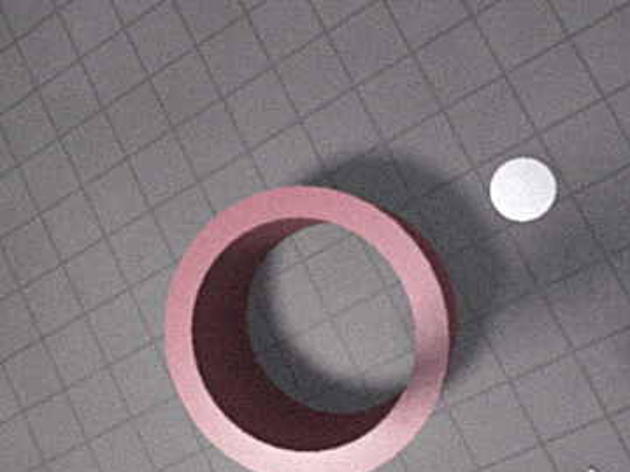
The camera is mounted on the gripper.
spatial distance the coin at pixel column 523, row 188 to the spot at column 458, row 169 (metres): 0.025
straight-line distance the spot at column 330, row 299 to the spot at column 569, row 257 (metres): 0.091
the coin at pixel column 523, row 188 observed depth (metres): 0.219
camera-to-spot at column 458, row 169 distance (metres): 0.227
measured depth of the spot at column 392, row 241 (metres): 0.186
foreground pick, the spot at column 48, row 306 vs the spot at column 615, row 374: spot at column 615, row 374
